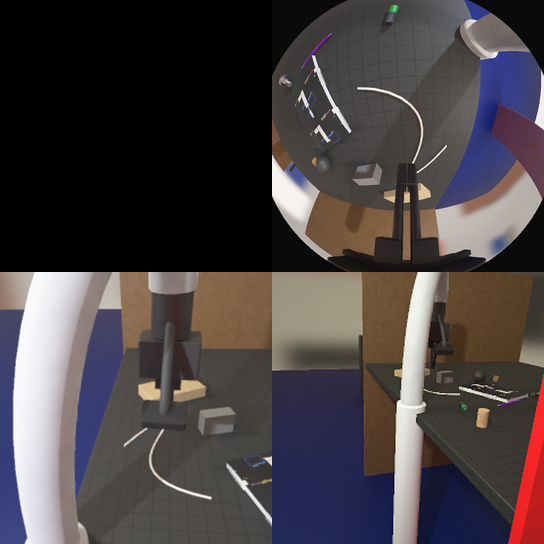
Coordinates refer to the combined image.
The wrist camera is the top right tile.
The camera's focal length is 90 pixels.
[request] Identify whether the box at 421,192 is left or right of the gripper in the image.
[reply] right
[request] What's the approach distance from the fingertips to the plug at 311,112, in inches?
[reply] ~2.5 in
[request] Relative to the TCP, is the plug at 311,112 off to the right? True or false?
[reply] false
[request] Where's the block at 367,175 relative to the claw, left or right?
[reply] left
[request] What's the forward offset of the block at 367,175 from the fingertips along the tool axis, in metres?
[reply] ~0.048 m
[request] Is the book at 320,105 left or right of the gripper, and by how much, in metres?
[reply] left by 0.181 m
